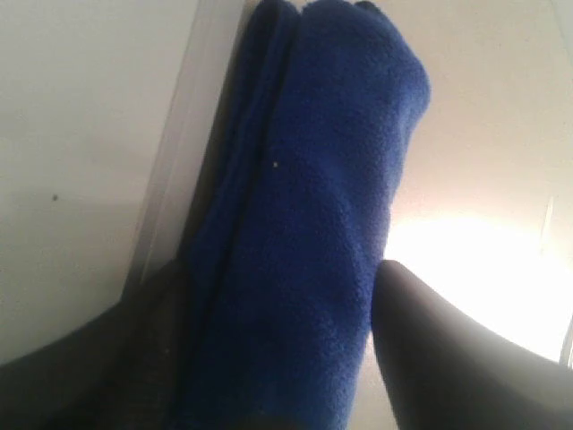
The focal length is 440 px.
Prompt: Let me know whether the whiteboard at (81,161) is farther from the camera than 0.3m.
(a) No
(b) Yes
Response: a

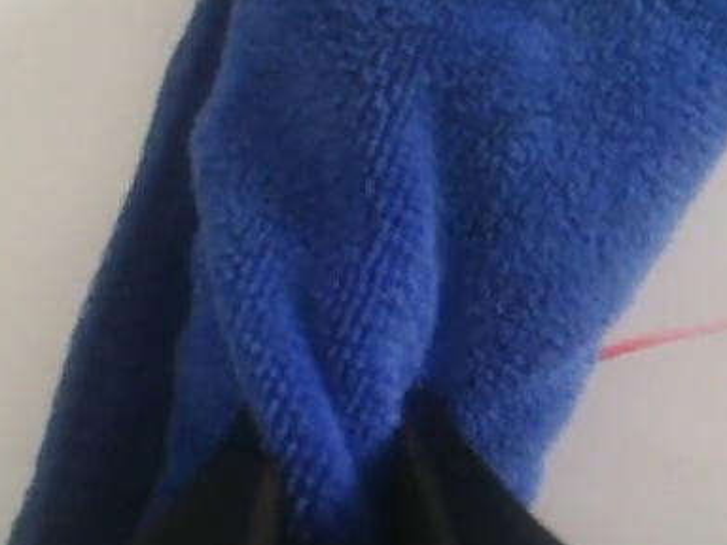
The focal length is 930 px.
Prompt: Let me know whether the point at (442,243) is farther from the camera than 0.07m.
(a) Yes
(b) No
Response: a

